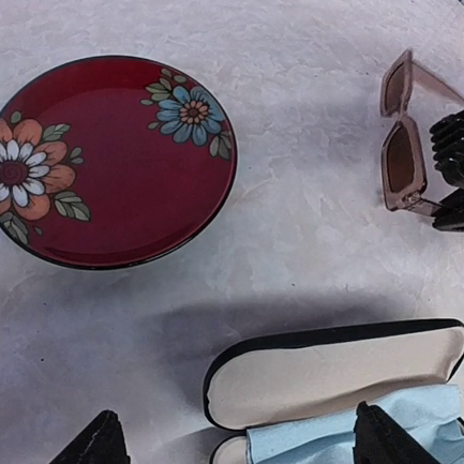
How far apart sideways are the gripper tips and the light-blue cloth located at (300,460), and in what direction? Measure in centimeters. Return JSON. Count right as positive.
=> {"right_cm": 3.2}
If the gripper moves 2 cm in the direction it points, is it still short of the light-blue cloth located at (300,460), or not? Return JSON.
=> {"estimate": true}
